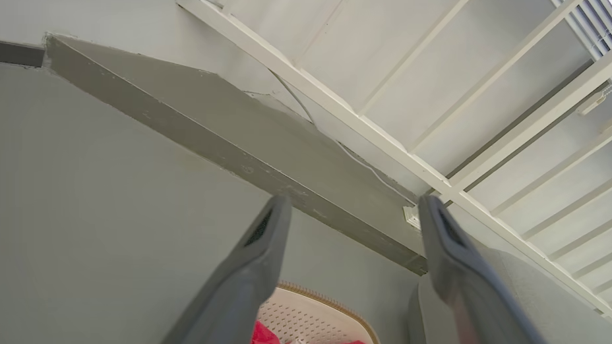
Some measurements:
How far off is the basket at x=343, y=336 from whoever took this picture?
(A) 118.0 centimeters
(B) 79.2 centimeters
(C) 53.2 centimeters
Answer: (C) 53.2 centimeters
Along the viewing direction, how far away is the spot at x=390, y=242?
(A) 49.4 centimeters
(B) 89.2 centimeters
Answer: (B) 89.2 centimeters
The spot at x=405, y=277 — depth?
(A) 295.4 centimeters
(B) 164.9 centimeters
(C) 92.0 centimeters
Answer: (C) 92.0 centimeters
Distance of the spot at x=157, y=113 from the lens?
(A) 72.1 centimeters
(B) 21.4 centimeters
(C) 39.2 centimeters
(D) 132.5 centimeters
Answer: (A) 72.1 centimeters
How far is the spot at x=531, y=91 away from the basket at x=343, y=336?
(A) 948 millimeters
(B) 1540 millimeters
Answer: (A) 948 millimeters
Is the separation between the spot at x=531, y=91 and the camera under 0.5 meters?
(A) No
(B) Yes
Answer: (A) No
